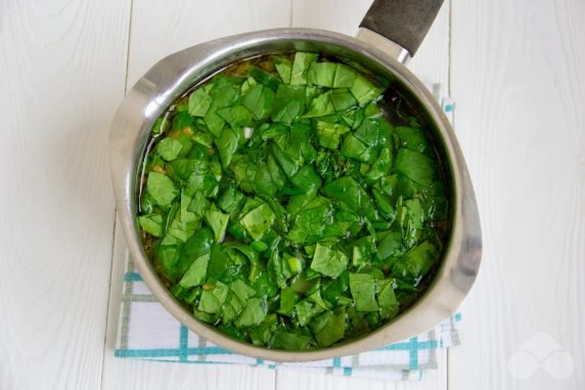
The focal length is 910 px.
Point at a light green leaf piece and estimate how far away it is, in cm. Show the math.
Pixel: (416, 166)
Opposite edges: (398, 155), (435, 177)
Size in pixels = √((435 − 398)² + (177 − 155)²) = 43 px
Real size ≈ 2.3 cm
Depth = focal length × real size ÷ size in pixels = 910 × 2.3 ÷ 43 = 48.7 cm
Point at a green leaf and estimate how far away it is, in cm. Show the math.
Pixel: (351, 196)
Opposite edges: (328, 182), (375, 214)
Size in pixels = √((375 − 328)² + (214 − 182)²) = 57 px
Real size ≈ 3.0 cm
Depth = focal length × real size ÷ size in pixels = 910 × 3.0 ÷ 57 = 47.9 cm
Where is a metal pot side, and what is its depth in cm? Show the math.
Pixel: (287, 41)
Opposite edges: (131, 90), (475, 274)
Size in pixels = √((475 − 131)² + (274 − 90)²) = 390 px
Real size ≈ 19.8 cm
Depth = focal length × real size ÷ size in pixels = 910 × 19.8 ÷ 390 = 46.2 cm
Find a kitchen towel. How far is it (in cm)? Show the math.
Pixel: (191, 348)
Opposite edges: (121, 327), (458, 342)
Size in pixels = √((458 − 121)² + (342 − 327)²) = 337 px
Real size ≈ 19.5 cm
Depth = focal length × real size ÷ size in pixels = 910 × 19.5 ÷ 337 = 52.7 cm
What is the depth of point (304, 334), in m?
0.479
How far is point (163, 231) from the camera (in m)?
0.484
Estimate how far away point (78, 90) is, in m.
0.563
